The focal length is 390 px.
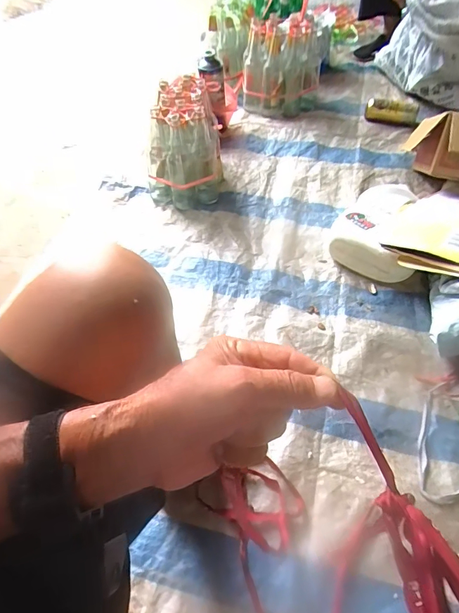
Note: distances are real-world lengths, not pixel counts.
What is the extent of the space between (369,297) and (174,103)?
68.6 centimetres

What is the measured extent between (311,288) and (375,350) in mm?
204

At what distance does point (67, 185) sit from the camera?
4.025 ft

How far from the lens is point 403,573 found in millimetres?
207

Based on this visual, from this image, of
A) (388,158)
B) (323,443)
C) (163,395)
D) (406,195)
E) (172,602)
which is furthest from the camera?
(388,158)

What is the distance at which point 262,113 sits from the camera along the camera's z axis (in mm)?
1417

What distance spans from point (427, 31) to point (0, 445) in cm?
166.2

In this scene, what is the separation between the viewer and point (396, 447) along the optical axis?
28.25 inches

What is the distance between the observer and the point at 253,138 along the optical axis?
1.307m

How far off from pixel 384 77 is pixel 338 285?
3.484 ft

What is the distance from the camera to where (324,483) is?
69.1 centimetres

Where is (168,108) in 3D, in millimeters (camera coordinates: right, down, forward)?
(-156, -508, 999)

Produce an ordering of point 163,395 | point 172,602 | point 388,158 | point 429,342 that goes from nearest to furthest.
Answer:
point 163,395 < point 172,602 < point 429,342 < point 388,158

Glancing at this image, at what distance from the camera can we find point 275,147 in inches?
50.46

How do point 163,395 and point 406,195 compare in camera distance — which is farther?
point 406,195

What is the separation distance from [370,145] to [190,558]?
124.9 centimetres

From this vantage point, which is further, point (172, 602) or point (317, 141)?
point (317, 141)

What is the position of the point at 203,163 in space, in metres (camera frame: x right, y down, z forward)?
(-0.071, -0.388, 1.061)

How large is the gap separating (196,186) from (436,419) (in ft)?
2.704

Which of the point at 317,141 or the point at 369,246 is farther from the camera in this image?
the point at 317,141

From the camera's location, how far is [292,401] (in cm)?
24.3

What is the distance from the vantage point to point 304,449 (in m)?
0.715

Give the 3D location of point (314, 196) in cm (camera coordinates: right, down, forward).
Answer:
(24.7, -31.9, 113.8)
